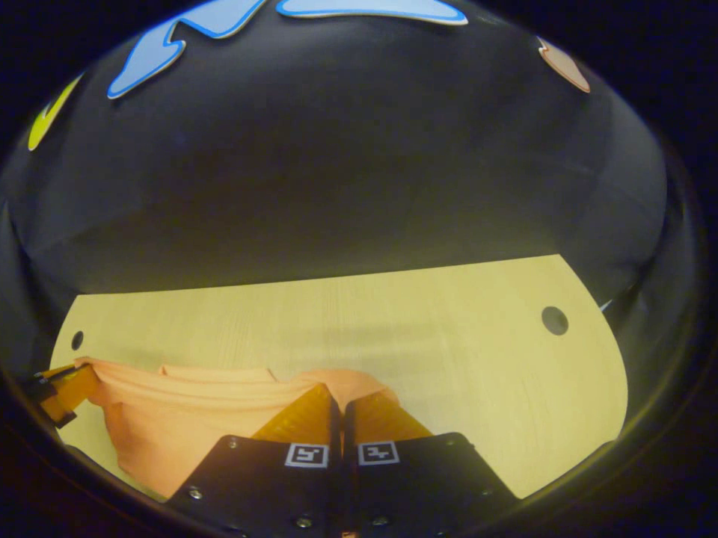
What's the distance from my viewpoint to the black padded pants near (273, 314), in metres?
No black padded pants in view

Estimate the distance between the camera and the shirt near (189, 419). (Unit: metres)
0.15

